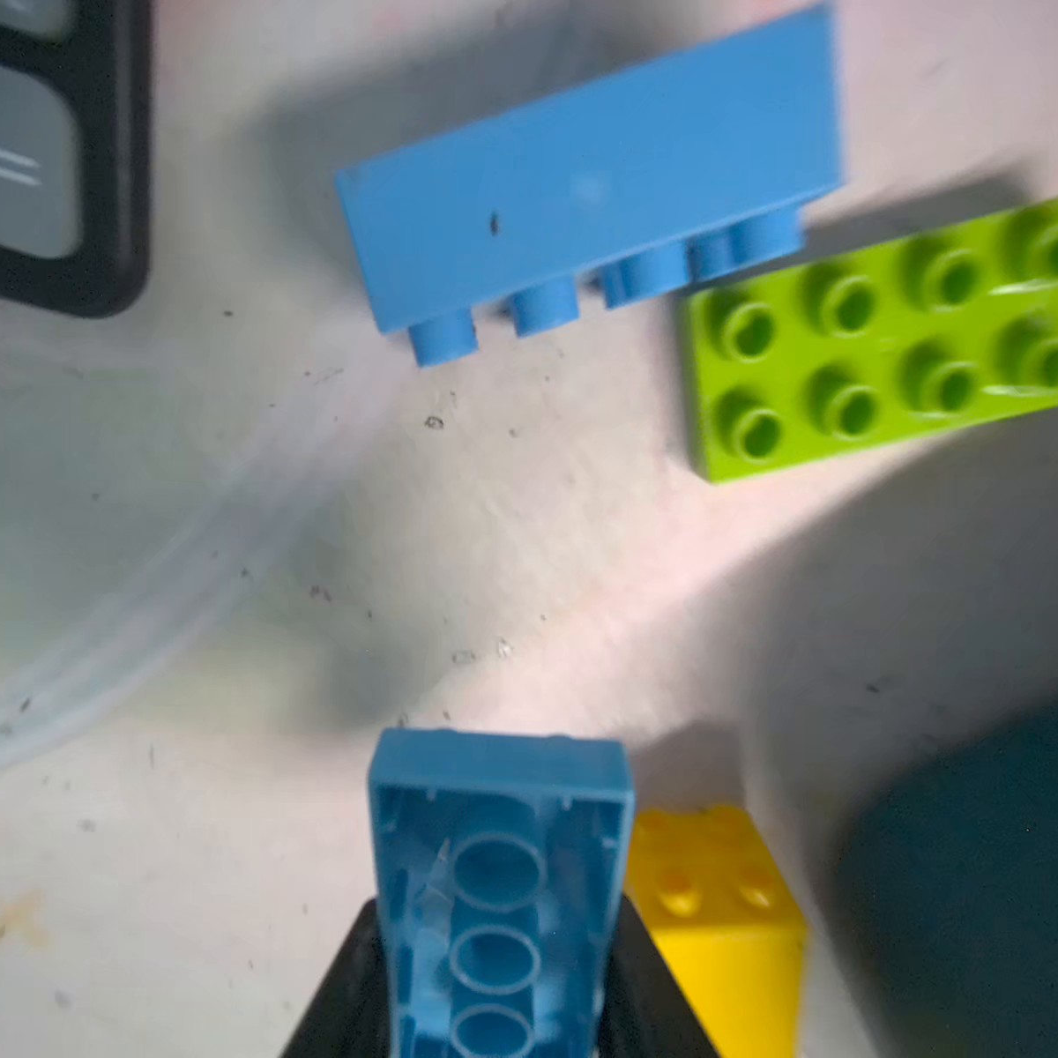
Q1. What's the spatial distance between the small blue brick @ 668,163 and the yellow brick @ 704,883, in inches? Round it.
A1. 5

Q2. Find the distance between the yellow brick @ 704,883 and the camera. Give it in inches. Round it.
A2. 5

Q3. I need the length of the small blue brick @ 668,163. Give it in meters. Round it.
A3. 0.06

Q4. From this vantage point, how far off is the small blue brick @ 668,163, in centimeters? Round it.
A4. 7

